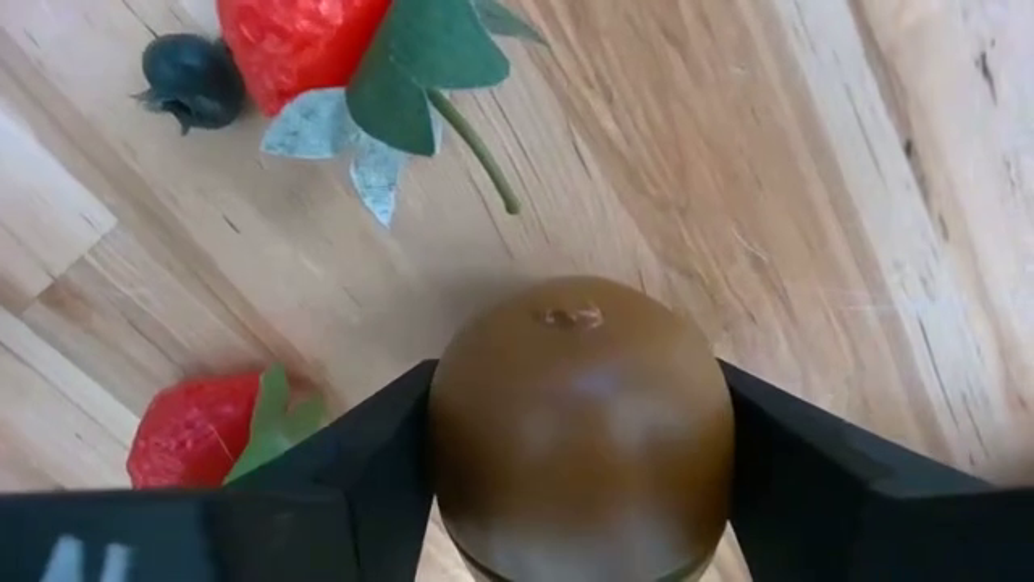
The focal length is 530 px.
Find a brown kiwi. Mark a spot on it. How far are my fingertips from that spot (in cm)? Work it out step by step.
Where the fingertips would meet: pixel (576, 383), depth: about 10.9 cm
Brown kiwi: pixel (584, 406), depth: about 7.3 cm
Forward = object depth - fingertip depth = 7.3 - 10.9 = -3.6 cm
Right of the fingertips: about -0.2 cm
Down from the fingertips: about -0.3 cm
Total distance = sqrt(forward^2 + right^2 + down^2) = sqrt((-3.6)^2 + (-0.2)^2 + (-0.3)^2) = 3.6 cm
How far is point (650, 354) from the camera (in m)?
0.077
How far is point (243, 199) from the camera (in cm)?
10.4
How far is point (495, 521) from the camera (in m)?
0.076
